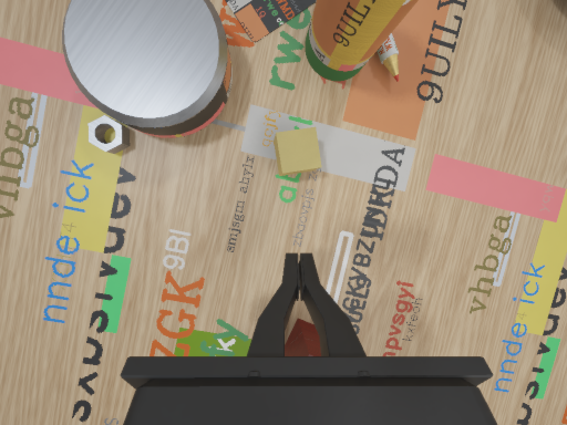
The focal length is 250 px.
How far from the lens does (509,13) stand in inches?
7.32

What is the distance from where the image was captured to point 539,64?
0.627 feet

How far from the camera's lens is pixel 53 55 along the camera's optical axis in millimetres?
159

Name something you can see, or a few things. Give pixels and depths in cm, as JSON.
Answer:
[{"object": "nut", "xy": [100, 133], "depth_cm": 16.0}, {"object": "can", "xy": [150, 62], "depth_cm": 13.2}, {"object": "cube", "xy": [297, 151], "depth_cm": 15.4}]

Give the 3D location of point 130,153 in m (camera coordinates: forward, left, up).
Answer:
(0.168, 0.102, 0.039)

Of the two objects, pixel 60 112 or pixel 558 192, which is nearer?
pixel 60 112

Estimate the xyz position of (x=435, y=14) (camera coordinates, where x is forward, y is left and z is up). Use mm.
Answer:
(180, -109, 142)

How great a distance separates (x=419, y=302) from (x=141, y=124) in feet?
0.743

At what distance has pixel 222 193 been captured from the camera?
17.5 cm

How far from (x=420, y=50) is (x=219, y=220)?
0.620ft

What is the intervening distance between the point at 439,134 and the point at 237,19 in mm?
164

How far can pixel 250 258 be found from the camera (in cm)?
18.1

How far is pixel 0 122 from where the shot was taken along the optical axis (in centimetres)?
15.9

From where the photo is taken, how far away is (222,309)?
0.596ft

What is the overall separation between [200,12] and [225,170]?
0.287 ft

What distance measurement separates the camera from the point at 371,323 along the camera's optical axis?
0.637 feet

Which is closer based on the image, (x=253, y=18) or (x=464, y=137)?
(x=253, y=18)
